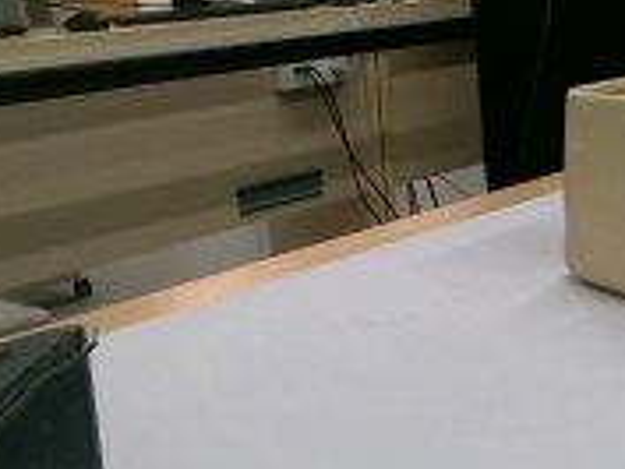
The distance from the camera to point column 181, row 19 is 5.6ft.
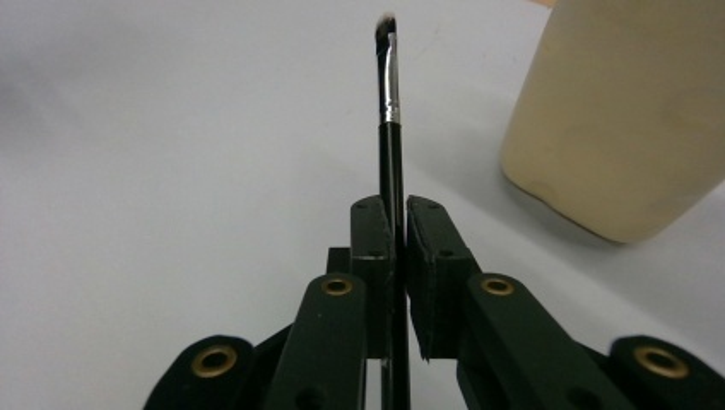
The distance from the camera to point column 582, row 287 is 0.5ft.
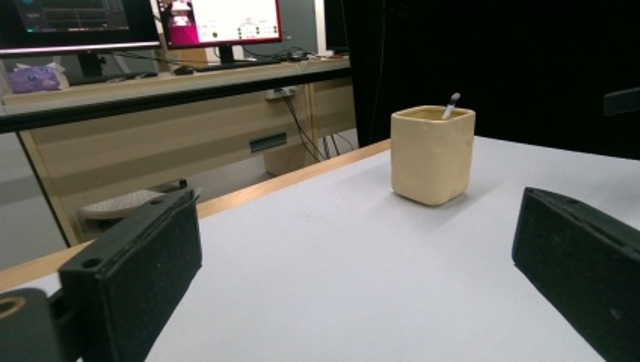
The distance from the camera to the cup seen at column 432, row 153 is 1.2ft.
